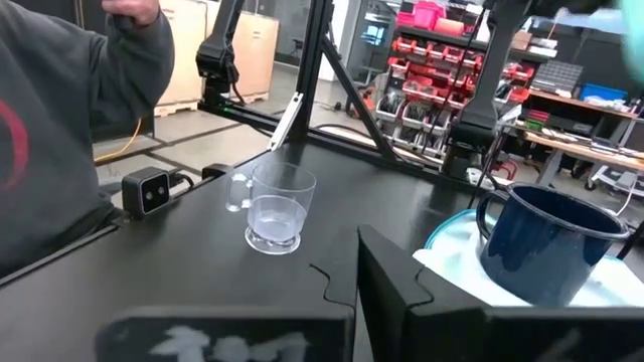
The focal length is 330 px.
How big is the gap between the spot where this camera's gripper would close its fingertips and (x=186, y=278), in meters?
0.258

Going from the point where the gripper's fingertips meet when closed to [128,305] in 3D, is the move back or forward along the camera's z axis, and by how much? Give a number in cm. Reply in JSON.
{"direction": "forward", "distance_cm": 16.1}

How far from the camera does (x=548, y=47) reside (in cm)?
184.2

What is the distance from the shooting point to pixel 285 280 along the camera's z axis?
1.098 ft

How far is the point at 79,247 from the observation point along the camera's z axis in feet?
1.040

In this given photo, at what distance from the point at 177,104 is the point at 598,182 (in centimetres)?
433.7

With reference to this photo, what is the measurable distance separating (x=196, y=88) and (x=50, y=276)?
331.7cm

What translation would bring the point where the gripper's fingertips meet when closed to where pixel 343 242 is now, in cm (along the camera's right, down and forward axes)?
(-0.6, -0.2, -2.1)

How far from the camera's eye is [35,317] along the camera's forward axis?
24.4cm

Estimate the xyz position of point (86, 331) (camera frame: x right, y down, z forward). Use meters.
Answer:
(-0.181, 0.113, 0.242)

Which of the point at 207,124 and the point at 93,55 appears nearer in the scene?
the point at 93,55

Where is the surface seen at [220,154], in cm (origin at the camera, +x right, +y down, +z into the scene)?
(-87.5, -22.5, 270.5)

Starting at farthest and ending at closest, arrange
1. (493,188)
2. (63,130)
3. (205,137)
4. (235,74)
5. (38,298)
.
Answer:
(205,137), (235,74), (493,188), (63,130), (38,298)

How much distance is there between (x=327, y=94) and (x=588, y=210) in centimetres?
443.0

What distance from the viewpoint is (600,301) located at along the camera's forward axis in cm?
33.1

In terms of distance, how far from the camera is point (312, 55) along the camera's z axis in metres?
0.690

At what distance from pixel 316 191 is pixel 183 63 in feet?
9.912

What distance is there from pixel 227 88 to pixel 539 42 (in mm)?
1893

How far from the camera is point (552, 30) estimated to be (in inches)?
139.37

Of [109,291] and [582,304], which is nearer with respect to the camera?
[109,291]

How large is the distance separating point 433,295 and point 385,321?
0.61 inches

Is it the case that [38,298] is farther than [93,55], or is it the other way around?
[93,55]

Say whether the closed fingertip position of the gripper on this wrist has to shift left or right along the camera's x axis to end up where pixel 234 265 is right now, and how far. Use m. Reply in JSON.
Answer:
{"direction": "left", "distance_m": 0.105}

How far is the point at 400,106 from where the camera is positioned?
2320 mm

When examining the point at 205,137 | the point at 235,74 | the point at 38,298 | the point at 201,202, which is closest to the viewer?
the point at 38,298

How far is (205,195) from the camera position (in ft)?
1.484

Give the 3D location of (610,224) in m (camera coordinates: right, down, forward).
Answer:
(0.262, 0.040, 0.296)
